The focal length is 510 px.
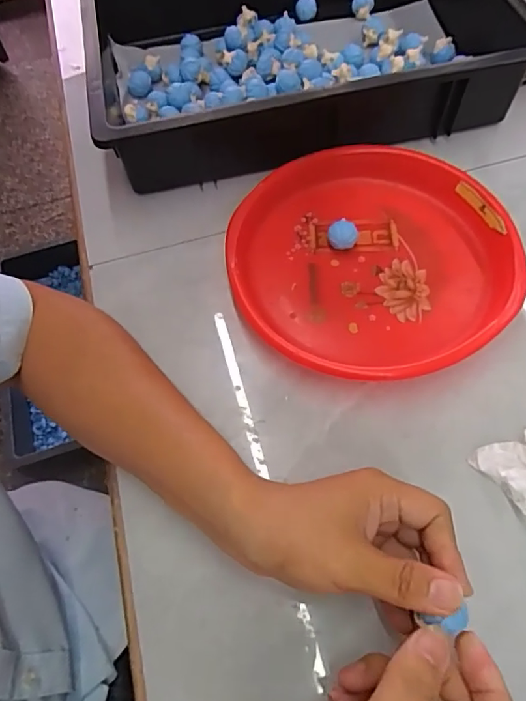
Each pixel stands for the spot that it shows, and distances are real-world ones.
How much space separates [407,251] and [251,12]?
1.286 feet

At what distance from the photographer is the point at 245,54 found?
58.1 cm

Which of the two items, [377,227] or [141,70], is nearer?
[377,227]

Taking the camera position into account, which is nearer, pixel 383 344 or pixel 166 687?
pixel 166 687

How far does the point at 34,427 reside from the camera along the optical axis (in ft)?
3.825

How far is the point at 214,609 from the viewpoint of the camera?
360 millimetres

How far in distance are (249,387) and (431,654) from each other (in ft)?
0.740

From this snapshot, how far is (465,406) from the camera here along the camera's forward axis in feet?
1.366

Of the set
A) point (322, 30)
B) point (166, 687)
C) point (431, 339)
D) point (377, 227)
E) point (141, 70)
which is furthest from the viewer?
point (322, 30)

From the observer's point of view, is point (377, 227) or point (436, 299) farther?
point (377, 227)

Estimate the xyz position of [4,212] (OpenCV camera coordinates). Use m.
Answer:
(-0.782, -0.417, 1.508)

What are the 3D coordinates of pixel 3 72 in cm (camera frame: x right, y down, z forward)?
(-95.5, -102.4, 181.7)

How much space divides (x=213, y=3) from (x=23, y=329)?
0.501 metres

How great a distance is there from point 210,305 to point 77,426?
0.166 meters

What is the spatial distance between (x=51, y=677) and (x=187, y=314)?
30.5cm

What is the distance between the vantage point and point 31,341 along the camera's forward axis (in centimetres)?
37.9

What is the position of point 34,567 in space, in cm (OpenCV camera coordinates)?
(-18.3, 17.4, 41.2)

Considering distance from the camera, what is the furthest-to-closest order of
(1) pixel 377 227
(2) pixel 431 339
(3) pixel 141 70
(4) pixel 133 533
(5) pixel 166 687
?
1. (3) pixel 141 70
2. (1) pixel 377 227
3. (2) pixel 431 339
4. (4) pixel 133 533
5. (5) pixel 166 687

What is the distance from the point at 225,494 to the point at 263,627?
106 millimetres

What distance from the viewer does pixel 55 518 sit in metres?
0.531

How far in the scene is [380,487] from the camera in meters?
0.312

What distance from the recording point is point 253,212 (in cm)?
49.4

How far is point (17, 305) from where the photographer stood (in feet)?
1.238
